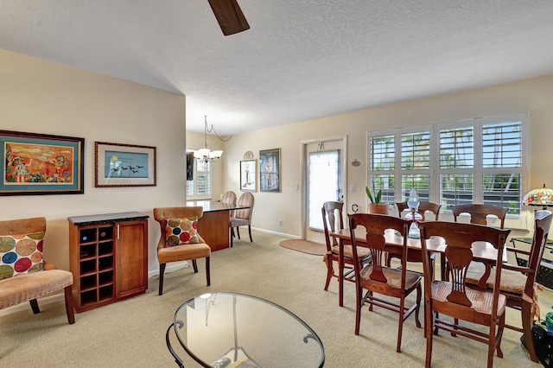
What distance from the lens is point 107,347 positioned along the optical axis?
194cm

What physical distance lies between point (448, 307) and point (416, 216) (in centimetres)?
135

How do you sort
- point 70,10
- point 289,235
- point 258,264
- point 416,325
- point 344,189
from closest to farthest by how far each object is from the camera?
point 70,10 < point 416,325 < point 258,264 < point 344,189 < point 289,235

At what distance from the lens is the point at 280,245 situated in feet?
16.0

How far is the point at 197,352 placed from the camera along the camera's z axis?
1.50 m

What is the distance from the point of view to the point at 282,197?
5.62 meters

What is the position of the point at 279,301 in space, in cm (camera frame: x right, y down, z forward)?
(3, 123, 265)

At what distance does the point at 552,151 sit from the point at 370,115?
7.31 feet

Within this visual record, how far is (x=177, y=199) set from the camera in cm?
363

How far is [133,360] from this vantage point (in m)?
1.80

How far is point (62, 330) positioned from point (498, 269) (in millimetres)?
3299

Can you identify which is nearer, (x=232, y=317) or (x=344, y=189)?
(x=232, y=317)

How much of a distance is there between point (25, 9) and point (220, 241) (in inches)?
145

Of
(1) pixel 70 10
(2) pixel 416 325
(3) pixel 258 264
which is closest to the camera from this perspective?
(1) pixel 70 10

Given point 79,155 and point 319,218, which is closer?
point 79,155

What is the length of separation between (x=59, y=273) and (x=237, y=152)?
15.4 feet

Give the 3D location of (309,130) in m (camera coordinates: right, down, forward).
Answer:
(0.67, -1.07, 5.13)

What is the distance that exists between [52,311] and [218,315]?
1.86 m

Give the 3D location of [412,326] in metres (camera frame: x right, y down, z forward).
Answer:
(1.19, 1.25, 2.22)

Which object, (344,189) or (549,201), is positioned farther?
(344,189)

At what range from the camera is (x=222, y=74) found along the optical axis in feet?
9.55

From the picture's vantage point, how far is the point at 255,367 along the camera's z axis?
1.50 m

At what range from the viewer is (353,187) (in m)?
4.46
